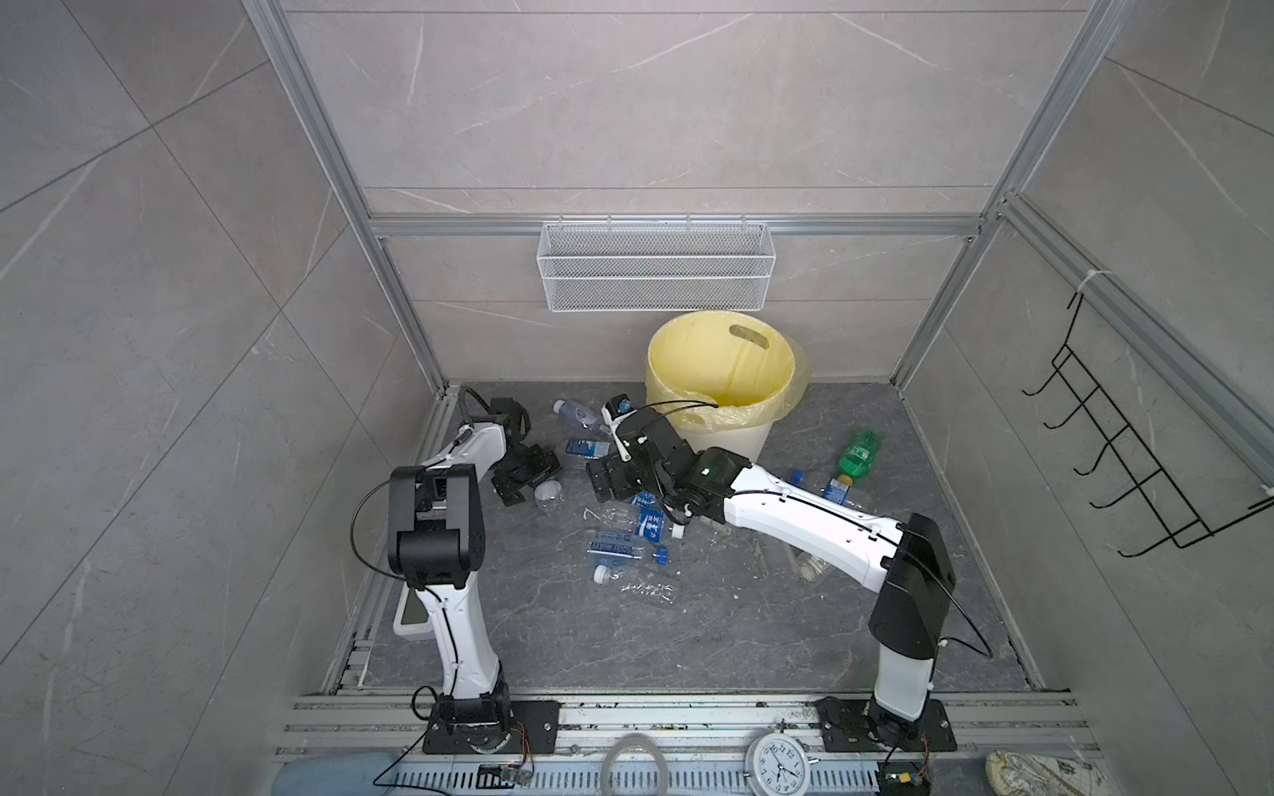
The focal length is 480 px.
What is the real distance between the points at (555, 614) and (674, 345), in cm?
54.9
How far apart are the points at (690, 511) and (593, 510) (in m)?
0.463
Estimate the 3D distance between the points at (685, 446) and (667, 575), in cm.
39.3
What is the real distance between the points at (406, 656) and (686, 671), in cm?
47.5
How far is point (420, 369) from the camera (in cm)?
119.1
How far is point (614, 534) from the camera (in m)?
0.906
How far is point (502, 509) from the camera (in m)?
1.006
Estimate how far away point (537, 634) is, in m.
0.840
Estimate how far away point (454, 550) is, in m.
0.544
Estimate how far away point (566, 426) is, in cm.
113.7
